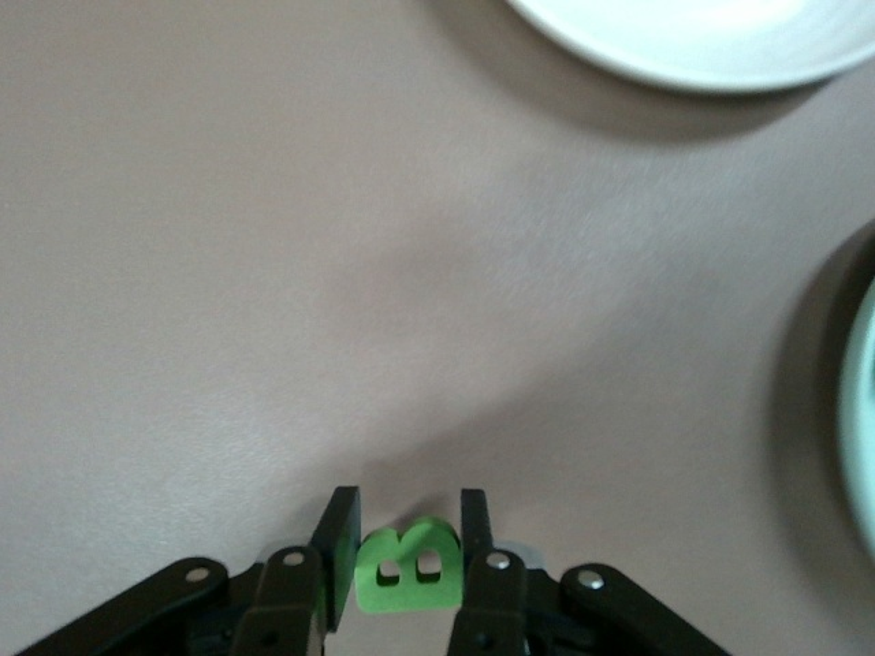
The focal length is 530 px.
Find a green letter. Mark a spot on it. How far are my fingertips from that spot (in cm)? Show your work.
Where the fingertips would meet: at (408, 534), depth ≈ 16.4 cm
Green letter: at (405, 566), depth ≈ 15.7 cm
Forward = object depth - fingertip depth = 15.7 - 16.4 = -0.7 cm
Right of the fingertips ≈ 0.0 cm
Down from the fingertips ≈ 0.7 cm
Straight-line distance = sqrt(forward^2 + right^2 + down^2) = sqrt((-0.7)^2 + 0.0^2 + 0.7^2) = 1.0 cm
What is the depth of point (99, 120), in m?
0.180
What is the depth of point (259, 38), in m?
0.183
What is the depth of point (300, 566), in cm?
11.4
